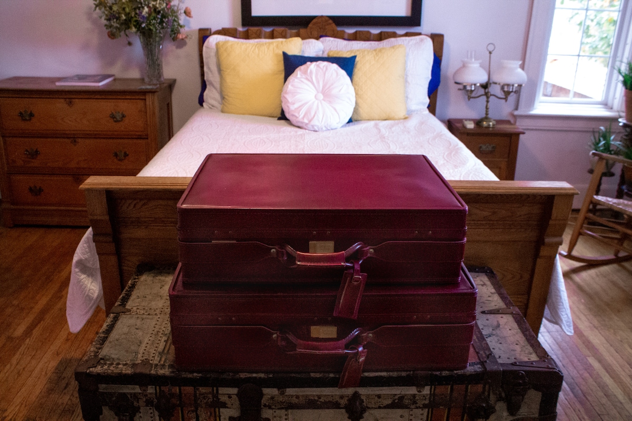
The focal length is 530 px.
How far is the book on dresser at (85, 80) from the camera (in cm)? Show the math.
Edge pixels: (59, 80), (112, 80)
Actual size ~ 28.5 cm
Size in the image = 112 - 59 = 53 px
Depth = focal length * actual size / size in the image = 530 * 28.5 / 53 = 285.0 cm
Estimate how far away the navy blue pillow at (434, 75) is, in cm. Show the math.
Edge pixels: (435, 53), (428, 96)
Actual size ~ 24.7 cm
Size in the image = sqrt((435 - 428)**2 + (96 - 53)**2) = 44 px
Depth = focal length * actual size / size in the image = 530 * 24.7 / 44 = 297.5 cm
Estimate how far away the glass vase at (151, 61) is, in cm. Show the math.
Edge pixels: (149, 32), (157, 84)
Actual size ~ 28.8 cm
Size in the image = sqrt((157 - 149)**2 + (84 - 32)**2) = 53 px
Depth = focal length * actual size / size in the image = 530 * 28.8 / 53 = 288.0 cm
